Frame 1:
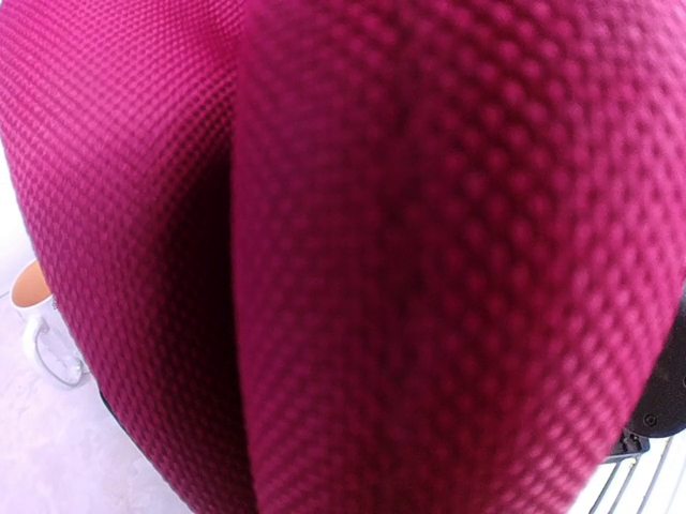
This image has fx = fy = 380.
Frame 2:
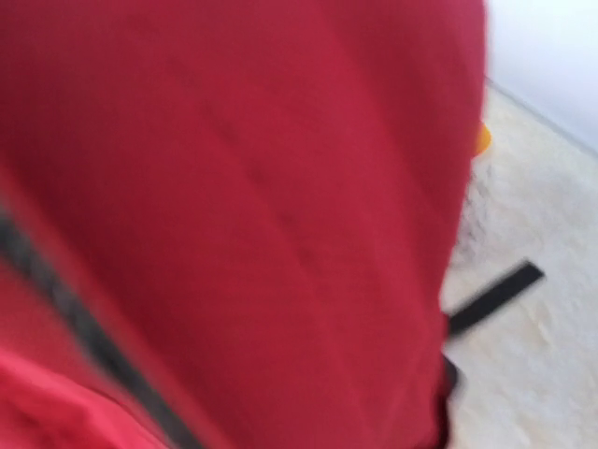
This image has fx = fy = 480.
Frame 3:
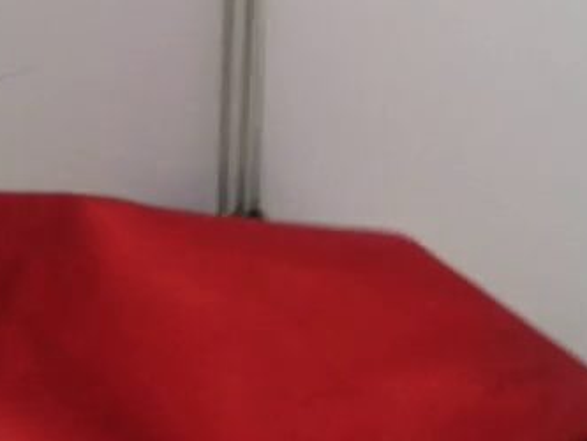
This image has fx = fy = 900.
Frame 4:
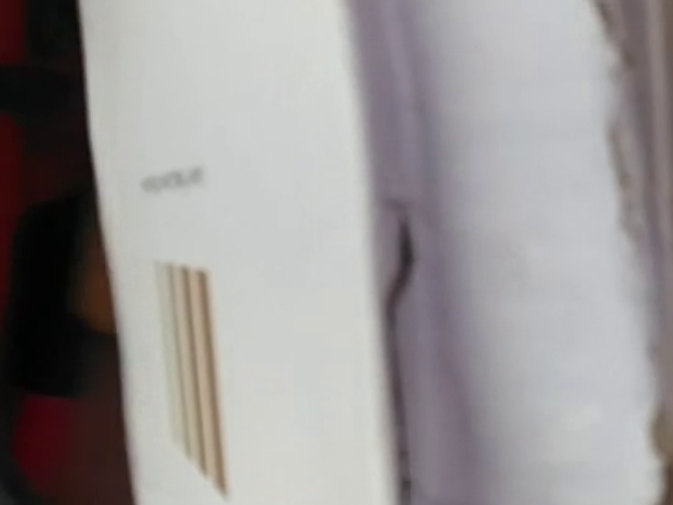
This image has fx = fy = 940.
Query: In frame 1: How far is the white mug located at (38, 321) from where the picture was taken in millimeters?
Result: 279
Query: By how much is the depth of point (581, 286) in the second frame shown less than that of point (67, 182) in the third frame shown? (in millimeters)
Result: 457
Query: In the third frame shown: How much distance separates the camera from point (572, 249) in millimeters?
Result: 621
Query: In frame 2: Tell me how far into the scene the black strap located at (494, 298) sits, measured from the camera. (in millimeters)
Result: 417
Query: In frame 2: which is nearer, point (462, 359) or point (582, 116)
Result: point (462, 359)
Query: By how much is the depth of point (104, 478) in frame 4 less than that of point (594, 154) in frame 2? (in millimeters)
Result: 239
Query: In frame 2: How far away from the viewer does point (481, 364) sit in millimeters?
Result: 375
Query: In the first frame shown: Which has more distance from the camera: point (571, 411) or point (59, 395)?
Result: point (59, 395)
